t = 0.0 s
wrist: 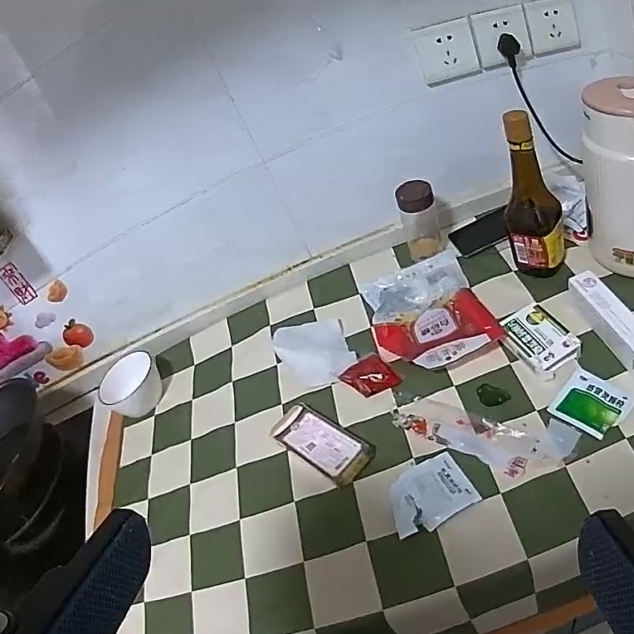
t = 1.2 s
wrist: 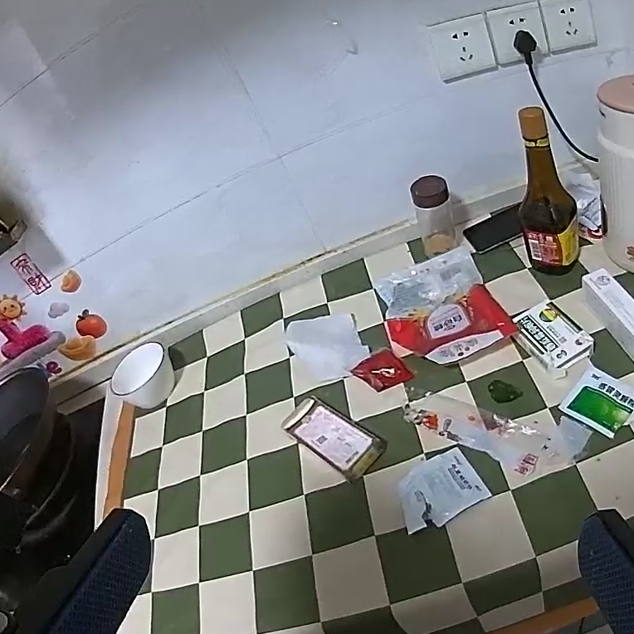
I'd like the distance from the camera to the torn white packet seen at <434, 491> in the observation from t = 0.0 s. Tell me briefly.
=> Close to 51.6 centimetres.
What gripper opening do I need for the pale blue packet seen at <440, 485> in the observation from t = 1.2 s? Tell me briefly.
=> About 8.5 centimetres.
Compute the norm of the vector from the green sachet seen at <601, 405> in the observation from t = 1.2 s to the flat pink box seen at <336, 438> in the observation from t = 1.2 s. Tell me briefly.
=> Around 30.3 centimetres.
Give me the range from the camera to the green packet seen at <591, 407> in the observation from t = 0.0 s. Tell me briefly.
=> I'd say 51.4 centimetres.
